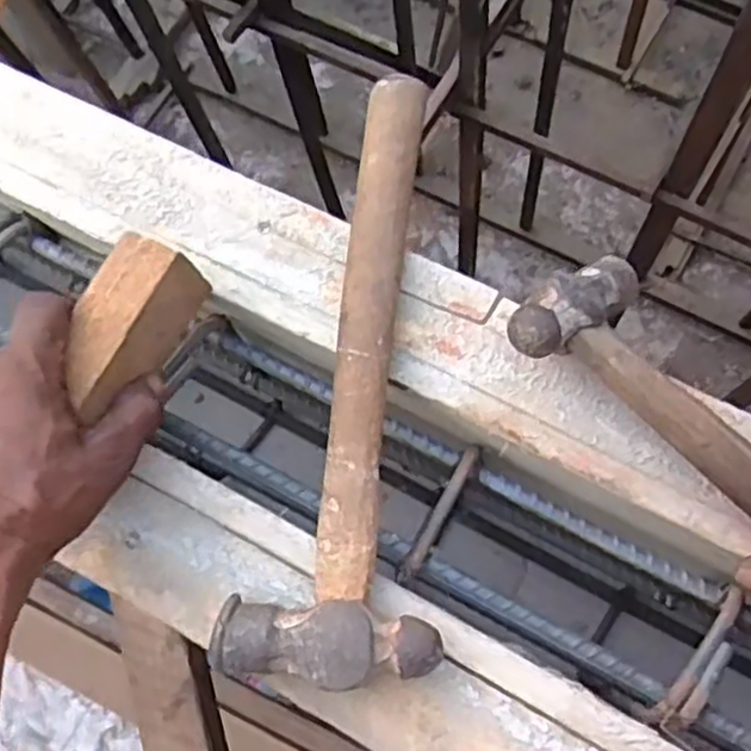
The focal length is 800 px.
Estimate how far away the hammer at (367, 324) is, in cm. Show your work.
Edges: (382, 77), (402, 676)
Actual size across the view ≈ 31.8 cm
Size in pixels = √((402 − 382)² + (676 − 77)²) = 599 px
Depth = focal length × actual size / size in pixels = 800 × 31.8 / 599 = 42.5 cm
